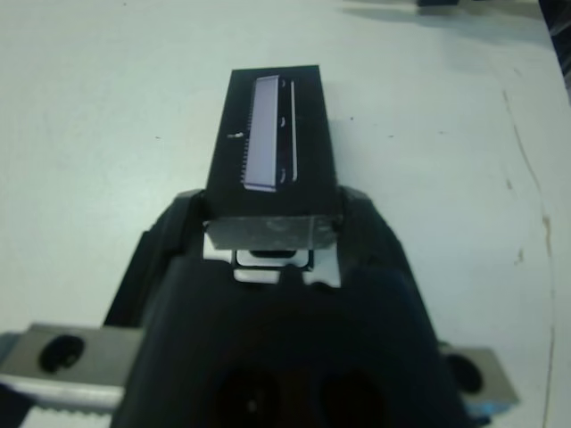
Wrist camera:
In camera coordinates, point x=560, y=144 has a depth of 19.0 cm.
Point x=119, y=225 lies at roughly 18.7 cm from the camera.
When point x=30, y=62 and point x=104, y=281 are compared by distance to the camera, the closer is point x=104, y=281.
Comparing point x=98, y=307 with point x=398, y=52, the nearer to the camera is point x=98, y=307.
